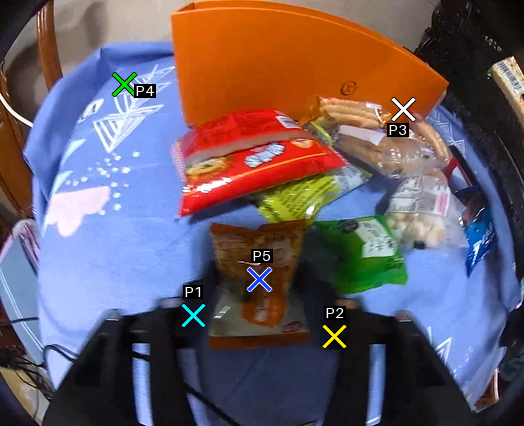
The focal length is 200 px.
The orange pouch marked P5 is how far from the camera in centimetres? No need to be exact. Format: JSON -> {"value_cm": 10}
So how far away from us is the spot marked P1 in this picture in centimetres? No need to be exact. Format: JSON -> {"value_cm": 7}
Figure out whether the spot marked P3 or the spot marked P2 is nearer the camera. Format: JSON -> {"value": "spot marked P2"}
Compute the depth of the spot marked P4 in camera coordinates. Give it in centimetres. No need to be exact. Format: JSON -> {"value_cm": 23}
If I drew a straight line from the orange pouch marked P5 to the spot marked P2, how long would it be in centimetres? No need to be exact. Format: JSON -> {"value_cm": 5}
